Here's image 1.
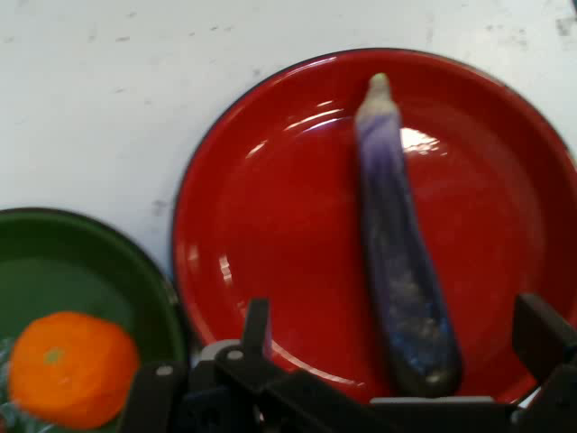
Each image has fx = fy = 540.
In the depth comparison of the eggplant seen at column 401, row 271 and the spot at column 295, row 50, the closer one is the eggplant seen at column 401, row 271.
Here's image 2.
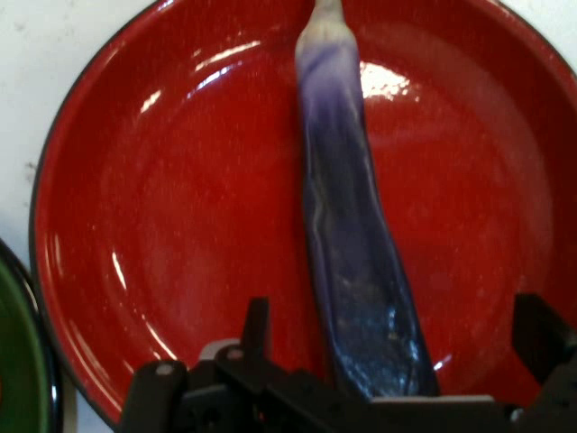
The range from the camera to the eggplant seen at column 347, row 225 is 22.4 cm.
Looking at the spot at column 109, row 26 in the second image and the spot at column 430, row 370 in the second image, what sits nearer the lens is the spot at column 430, row 370 in the second image.
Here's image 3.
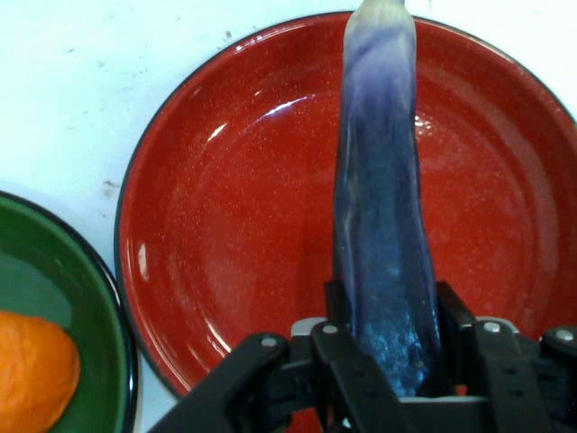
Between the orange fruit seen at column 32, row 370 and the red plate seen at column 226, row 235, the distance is 11.4 cm.
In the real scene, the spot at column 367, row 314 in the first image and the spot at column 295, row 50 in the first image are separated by 20.4 cm, point to point.
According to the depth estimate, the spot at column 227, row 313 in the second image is 24.3 cm from the camera.
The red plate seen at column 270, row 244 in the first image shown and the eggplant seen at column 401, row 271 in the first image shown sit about 8.7 cm from each other.
